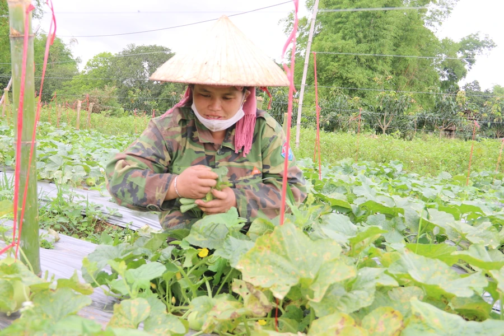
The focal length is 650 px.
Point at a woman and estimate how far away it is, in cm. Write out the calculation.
Position in the image: (210, 137)
Edge pixels: (164, 226), (255, 48)
Size in pixels = sqrt((255 - 164)^2 + (226 - 48)^2) = 200 px
Physical size: about 63.9 cm
Distance from the camera = focal length * physical size / size in pixels = 650 * 63.9 / 200 = 207.7 cm
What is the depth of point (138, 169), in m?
2.032
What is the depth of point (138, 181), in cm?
200.1
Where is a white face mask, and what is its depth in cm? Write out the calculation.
Position in the image: (219, 122)
Edge pixels: (197, 119), (243, 116)
Size in pixels = sqrt((243 - 197)^2 + (119 - 116)^2) = 46 px
Physical size: about 14.6 cm
Distance from the camera = focal length * physical size / size in pixels = 650 * 14.6 / 46 = 206.3 cm
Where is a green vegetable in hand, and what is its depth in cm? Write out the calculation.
Position in the image: (209, 195)
Edge pixels: (180, 211), (227, 171)
Size in pixels = sqrt((227 - 180)^2 + (211 - 171)^2) = 62 px
Physical size: about 18.0 cm
Distance from the camera = focal length * physical size / size in pixels = 650 * 18.0 / 62 = 188.7 cm
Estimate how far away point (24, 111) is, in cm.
163.6
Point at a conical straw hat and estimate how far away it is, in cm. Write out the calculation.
Position in the image: (223, 61)
Edge pixels: (161, 65), (279, 66)
Size in pixels = sqrt((279 - 161)^2 + (66 - 65)^2) = 118 px
Physical size: about 34.3 cm
Distance from the camera = focal length * physical size / size in pixels = 650 * 34.3 / 118 = 188.9 cm
